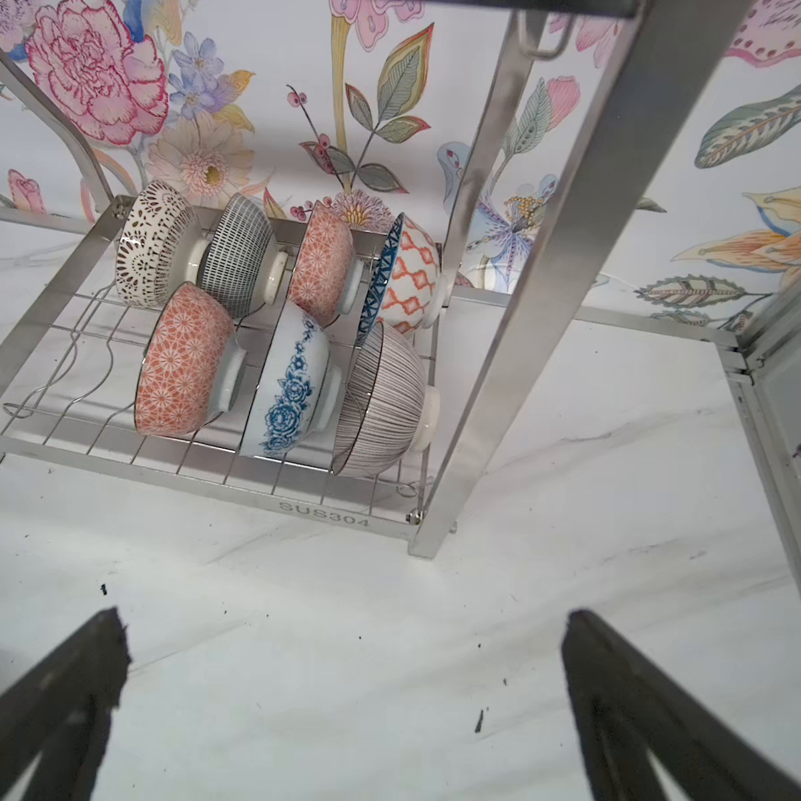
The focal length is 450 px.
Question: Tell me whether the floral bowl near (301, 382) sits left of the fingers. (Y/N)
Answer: Y

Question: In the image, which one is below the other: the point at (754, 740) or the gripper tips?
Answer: The point at (754, 740).

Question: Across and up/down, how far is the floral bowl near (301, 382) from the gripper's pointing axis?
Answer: Left 23 mm and down 48 mm.

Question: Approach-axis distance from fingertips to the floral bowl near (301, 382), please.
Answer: 205 mm.

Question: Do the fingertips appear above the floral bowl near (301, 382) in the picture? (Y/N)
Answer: N.

